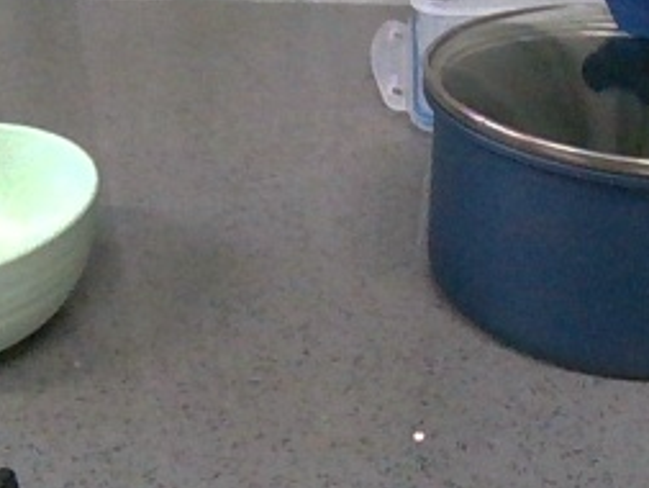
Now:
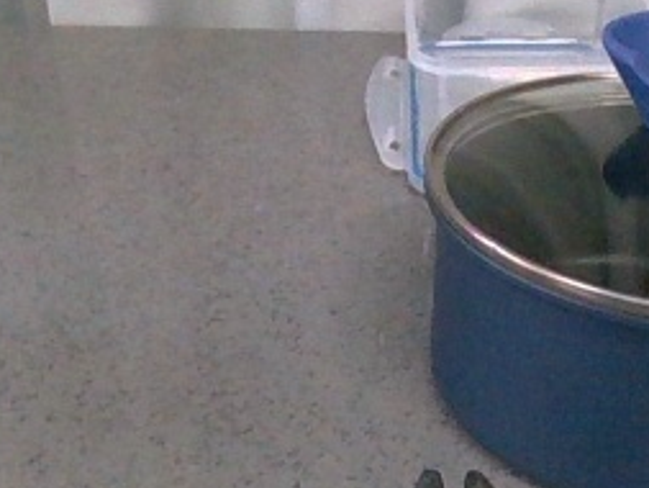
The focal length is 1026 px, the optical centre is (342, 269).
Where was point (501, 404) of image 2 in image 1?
[490, 276]
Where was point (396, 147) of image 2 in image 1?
[398, 92]
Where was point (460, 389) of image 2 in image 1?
[454, 270]
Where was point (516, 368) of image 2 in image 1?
[503, 238]
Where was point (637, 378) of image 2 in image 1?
[609, 237]
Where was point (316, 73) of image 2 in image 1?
[325, 39]
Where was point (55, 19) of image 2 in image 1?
out of view
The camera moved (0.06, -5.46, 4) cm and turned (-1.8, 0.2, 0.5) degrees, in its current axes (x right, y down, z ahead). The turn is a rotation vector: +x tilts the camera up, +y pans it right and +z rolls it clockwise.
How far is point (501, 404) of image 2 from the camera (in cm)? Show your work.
Same point in image 1: (490, 276)
Lens distortion: small
With the camera's turn undone = (490, 276) rotated by (1.8, -0.2, -0.5) degrees = (486, 242)
Shift in y = 242 - 404 = -162 px
Pixels from centre = 242 - 269 = -27 px
Depth = (focal length · move down - pixels from centre · move ahead) / shift = (1026 · (-5.46) - (-27) · 4) / (-162) = (-5601.96 - (-108)) / (-162) = -5493.96 / (-162) = 33.9 cm
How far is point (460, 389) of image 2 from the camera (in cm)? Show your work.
Same point in image 1: (454, 270)
Lens distortion: small
With the camera's turn undone = (454, 270) rotated by (1.8, -0.2, -0.5) degrees = (450, 237)
Shift in y = 237 - 389 = -152 px
Pixels from centre = 237 - 269 = -32 px
Depth = (focal length · move down - pixels from centre · move ahead) / shift = (1026 · (-5.46) - (-32) · 4) / (-152) = (-5601.96 - (-128)) / (-152) = -5473.96 / (-152) = 36.0 cm
